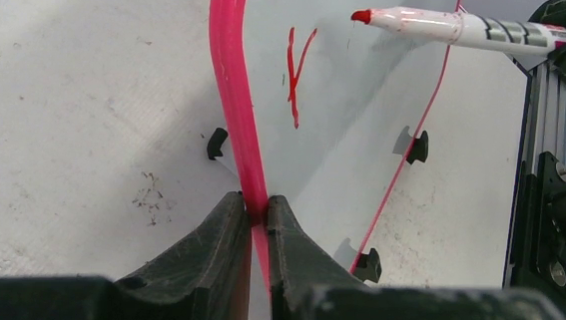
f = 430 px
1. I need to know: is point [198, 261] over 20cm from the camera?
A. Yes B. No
B. No
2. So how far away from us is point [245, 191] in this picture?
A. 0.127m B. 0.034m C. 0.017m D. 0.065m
A. 0.127m
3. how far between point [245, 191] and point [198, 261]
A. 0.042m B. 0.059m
A. 0.042m
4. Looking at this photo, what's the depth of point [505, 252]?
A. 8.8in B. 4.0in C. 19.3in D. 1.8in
C. 19.3in
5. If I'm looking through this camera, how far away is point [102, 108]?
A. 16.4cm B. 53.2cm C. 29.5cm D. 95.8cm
C. 29.5cm
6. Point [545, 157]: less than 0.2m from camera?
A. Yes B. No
B. No
